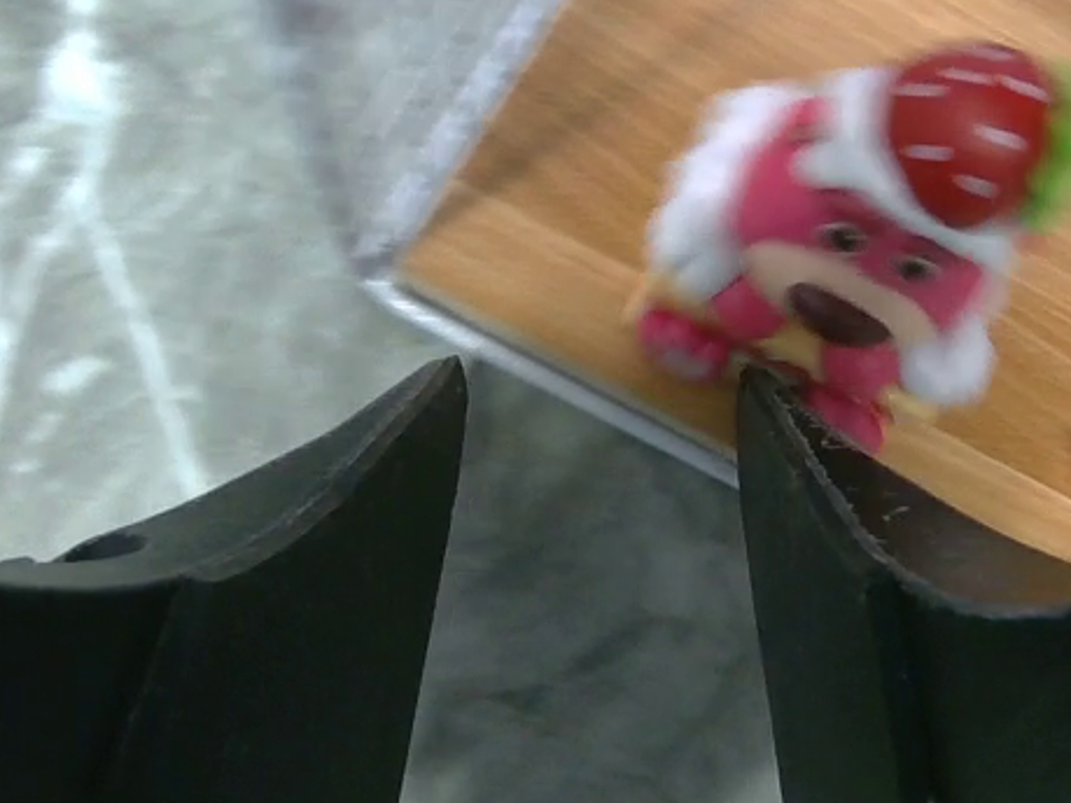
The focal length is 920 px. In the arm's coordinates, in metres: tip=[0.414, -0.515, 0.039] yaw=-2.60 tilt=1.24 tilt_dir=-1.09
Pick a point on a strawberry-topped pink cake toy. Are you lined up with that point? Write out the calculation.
Strawberry-topped pink cake toy: at (862, 204)
Spot straight below the gripper: (593, 395)
Offset right in the picture: about 0.024 m
Offset up in the picture: about 0.010 m
Picture right, in the arm's axes = (cos(yaw), sin(yaw)) = (cos(-2.60), sin(-2.60)) = (-0.857, -0.516)
Picture up, in the arm's axes = (-sin(yaw), cos(yaw)) = (0.516, -0.857)
Move = offset right * picture right + offset up * picture up = 0.024 * (-0.857, -0.516) + 0.010 * (0.516, -0.857) = (-0.015, -0.021) m
Goal = tip + move = (0.414, -0.515) + (-0.015, -0.021) = (0.399, -0.536) m
Distance to move = sqrt((-0.015)^2 + (-0.021)^2) = 0.026 m
Lined up (within 0.02 m)? 0.026 >= 0.02, so no
